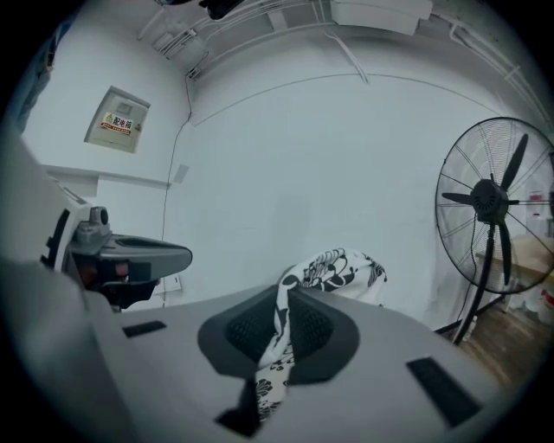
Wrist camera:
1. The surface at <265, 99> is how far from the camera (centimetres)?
86.3 cm
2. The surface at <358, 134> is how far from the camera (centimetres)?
67.0 cm
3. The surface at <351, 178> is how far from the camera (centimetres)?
69.4 cm
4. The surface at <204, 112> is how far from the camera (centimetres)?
106.5 cm
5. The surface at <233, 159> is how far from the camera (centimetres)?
93.5 cm
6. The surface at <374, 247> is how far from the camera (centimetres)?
64.7 cm
